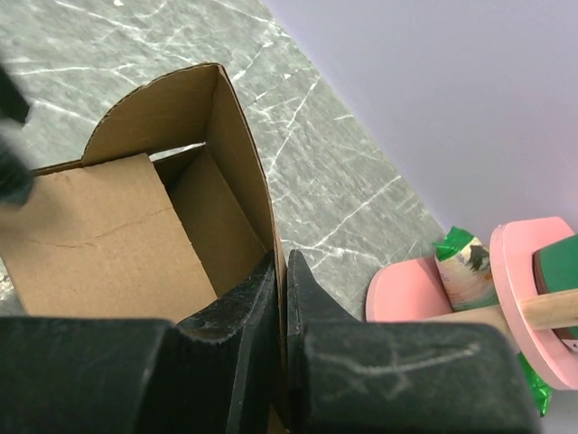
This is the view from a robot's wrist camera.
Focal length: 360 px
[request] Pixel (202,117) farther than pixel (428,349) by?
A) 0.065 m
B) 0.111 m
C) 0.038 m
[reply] B
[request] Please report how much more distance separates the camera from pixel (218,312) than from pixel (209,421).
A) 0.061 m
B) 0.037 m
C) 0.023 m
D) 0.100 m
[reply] B
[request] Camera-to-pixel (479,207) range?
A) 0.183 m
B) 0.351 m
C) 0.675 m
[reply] C
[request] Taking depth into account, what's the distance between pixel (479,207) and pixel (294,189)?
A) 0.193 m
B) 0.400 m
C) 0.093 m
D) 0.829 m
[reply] B
